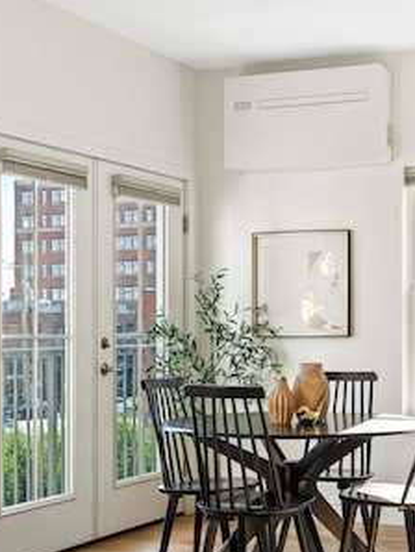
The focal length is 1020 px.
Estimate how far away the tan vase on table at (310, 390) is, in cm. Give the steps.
Opposite edges: (320, 363), (320, 417)
Actual size ≈ 23.6 cm
Size in the image = 417 - 363 = 54 px
Distance from the camera = focal length × actual size / size in the image = 1020 × 23.6 / 54 = 445.8 cm
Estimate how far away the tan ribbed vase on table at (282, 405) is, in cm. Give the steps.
Opposite edges: (281, 376), (283, 428)
Actual size ≈ 22.1 cm
Size in the image = √((283 - 281)² + (428 - 376)²) = 52 px
Distance from the camera = focal length × actual size / size in the image = 1020 × 22.1 / 52 = 433.5 cm
